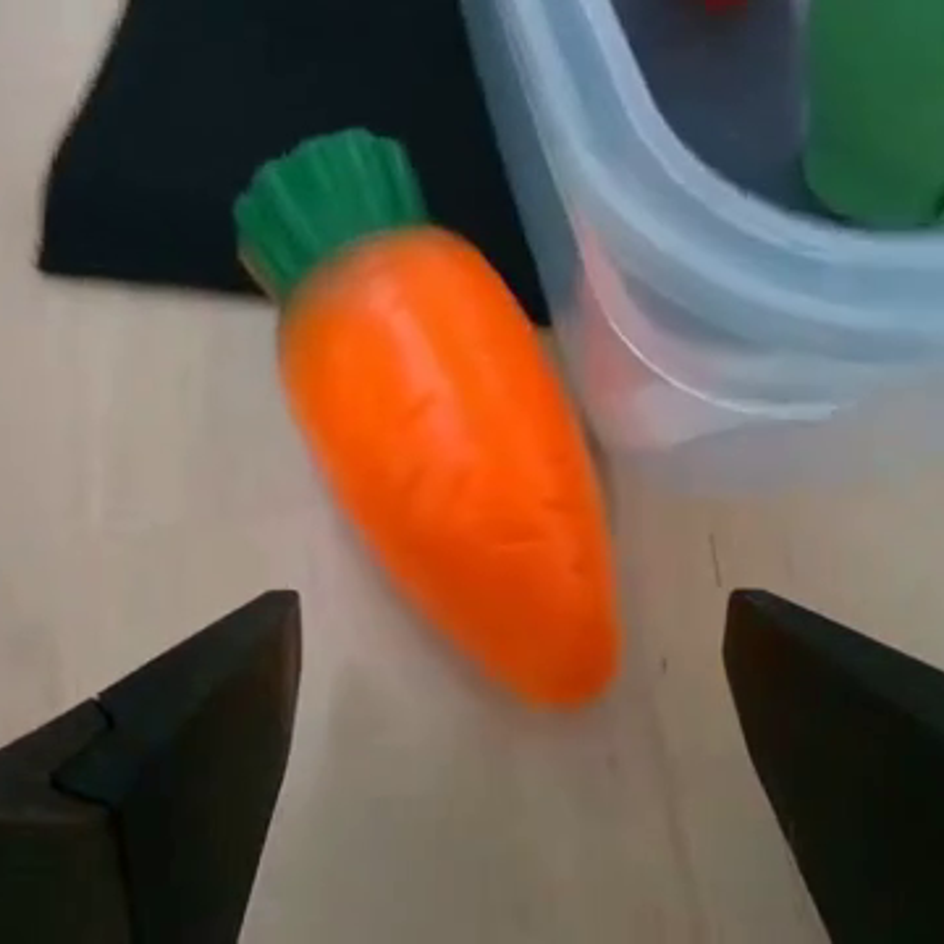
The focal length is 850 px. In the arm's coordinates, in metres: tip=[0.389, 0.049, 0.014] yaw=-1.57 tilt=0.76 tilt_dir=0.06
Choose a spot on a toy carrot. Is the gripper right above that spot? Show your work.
Toy carrot: at (441, 433)
Spot straight below the gripper: (530, 622)
Offset right in the image ~ -0.011 m
Offset up in the image ~ 0.022 m
Image right, in the arm's axes = (cos(yaw), sin(yaw)) = (cos(-1.57), sin(-1.57)) = (0.001, -1.000)
Image up, in the arm's axes = (-sin(yaw), cos(yaw)) = (1.000, 0.001)
Move = offset right * image right + offset up * image up = -0.011 * (0.001, -1.000) + 0.022 * (1.000, 0.001) = (0.022, 0.011) m
New position = tip + move = (0.389, 0.049) + (0.022, 0.011) = (0.411, 0.060) m
Distance to move = sqrt(0.022**2 + 0.011**2) = 0.025 m
Lined up (within 0.02 m)? 0.025 >= 0.02, so no
